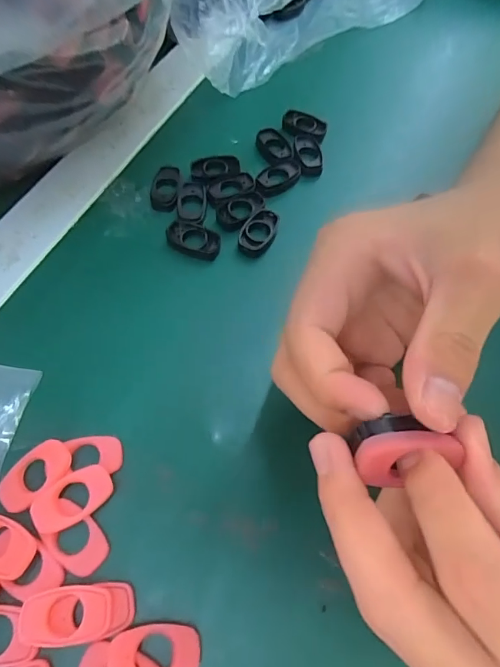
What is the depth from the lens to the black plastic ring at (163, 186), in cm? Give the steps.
Edges: (170, 166), (160, 211)
Physical size parallel to the image plane ≈ 2.9 cm
Size in the image = sqrt((170 - 160)^2 + (211 - 166)^2) = 46 px
Focal length ≈ 420 px
Depth = focal length * physical size / size in the image = 420 * 2.9 / 46 = 26.5 cm
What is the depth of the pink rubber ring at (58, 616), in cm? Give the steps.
Edges: (19, 616), (111, 616)
Physical size parallel to the image plane ≈ 3.4 cm
Size in the image = 111 - 19 = 92 px
Depth = focal length * physical size / size in the image = 420 * 3.4 / 92 = 15.5 cm
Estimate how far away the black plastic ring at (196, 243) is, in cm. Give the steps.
Edges: (166, 232), (220, 247)
Physical size parallel to the image plane ≈ 3.2 cm
Size in the image = sqrt((220 - 166)^2 + (247 - 232)^2) = 56 px
Depth = focal length * physical size / size in the image = 420 * 3.2 / 56 = 24.0 cm
